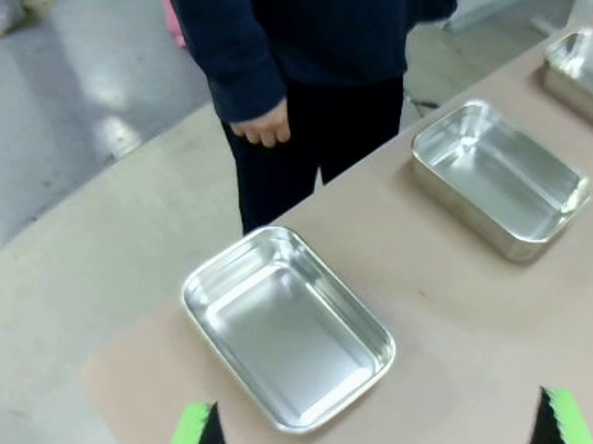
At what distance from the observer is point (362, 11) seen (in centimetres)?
67.5

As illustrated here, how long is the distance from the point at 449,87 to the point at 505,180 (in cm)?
151.7

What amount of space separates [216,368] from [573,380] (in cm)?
34.8

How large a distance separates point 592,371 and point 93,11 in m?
2.74

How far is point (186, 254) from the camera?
167.1cm

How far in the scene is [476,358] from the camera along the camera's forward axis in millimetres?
495

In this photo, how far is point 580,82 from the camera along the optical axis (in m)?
0.64

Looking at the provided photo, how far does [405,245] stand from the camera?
1.877 ft

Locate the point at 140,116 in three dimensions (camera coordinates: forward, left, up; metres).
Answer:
(2.047, 0.600, 0.412)

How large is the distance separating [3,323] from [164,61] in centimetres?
124.1

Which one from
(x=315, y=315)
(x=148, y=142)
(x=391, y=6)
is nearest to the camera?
(x=315, y=315)

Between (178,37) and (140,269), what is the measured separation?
116.9 centimetres

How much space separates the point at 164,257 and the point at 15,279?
0.53 meters

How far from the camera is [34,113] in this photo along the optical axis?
212.7 cm

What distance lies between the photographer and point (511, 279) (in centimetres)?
54.2

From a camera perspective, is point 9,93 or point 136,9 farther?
point 136,9

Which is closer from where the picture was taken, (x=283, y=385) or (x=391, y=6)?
(x=283, y=385)

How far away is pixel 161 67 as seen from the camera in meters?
2.21

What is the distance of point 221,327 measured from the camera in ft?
1.73

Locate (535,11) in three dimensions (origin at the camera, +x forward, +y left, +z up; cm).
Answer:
(228.7, -109.6, 100.8)

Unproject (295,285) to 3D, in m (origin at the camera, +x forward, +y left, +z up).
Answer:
(0.546, 0.001, -0.063)

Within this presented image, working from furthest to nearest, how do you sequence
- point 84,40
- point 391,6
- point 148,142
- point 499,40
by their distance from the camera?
point 84,40 > point 499,40 > point 148,142 > point 391,6

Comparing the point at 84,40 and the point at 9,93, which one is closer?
the point at 9,93
